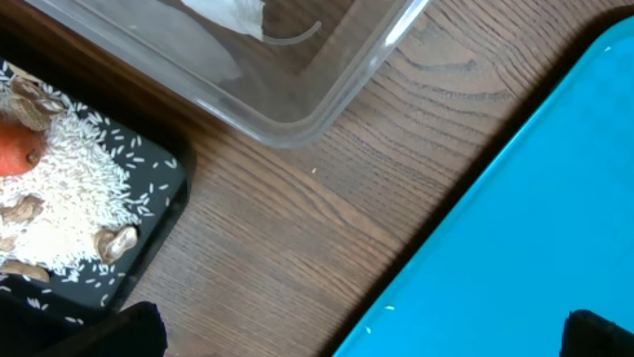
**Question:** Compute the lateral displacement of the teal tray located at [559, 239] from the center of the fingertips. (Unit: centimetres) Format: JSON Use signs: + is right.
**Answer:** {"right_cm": 14.3}

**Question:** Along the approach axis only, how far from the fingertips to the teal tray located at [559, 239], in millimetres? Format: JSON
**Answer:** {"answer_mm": 184}

